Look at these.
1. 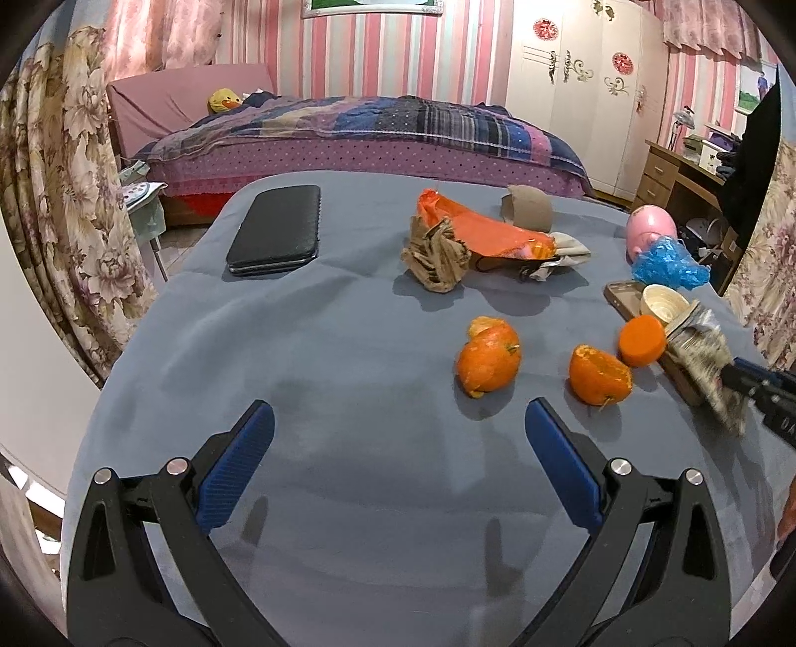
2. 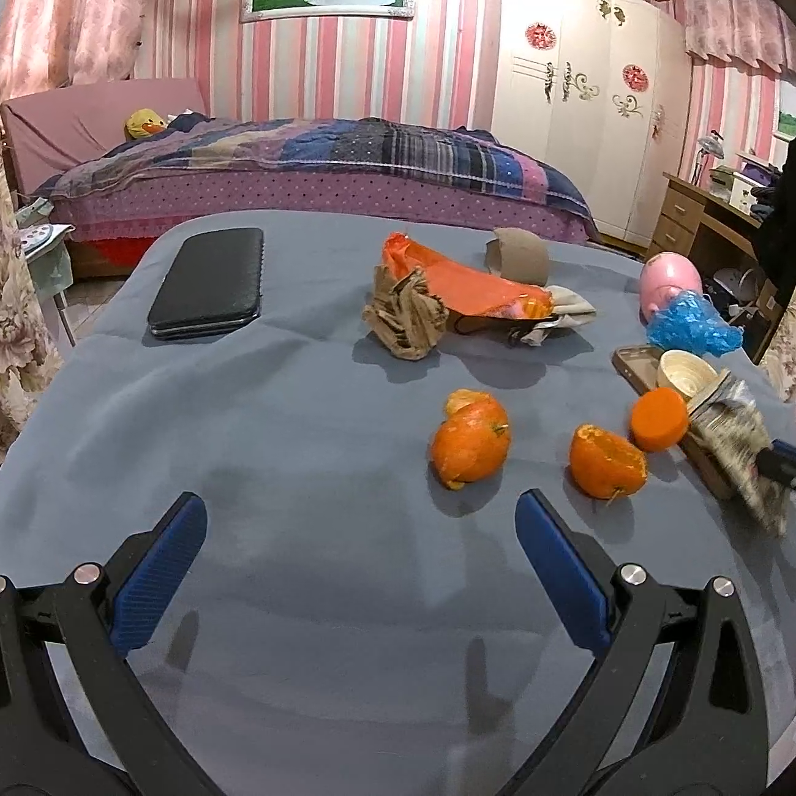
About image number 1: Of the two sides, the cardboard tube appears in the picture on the right.
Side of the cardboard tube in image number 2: right.
